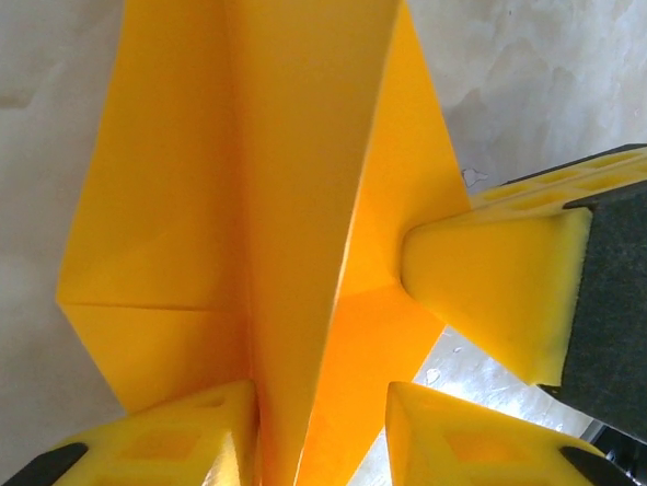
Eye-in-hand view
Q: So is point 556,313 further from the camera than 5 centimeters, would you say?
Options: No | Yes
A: Yes
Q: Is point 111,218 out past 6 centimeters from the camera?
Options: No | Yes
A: Yes
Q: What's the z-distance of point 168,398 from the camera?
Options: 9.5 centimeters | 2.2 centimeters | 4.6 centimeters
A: 9.5 centimeters
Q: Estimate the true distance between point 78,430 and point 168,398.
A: 2.0 centimeters
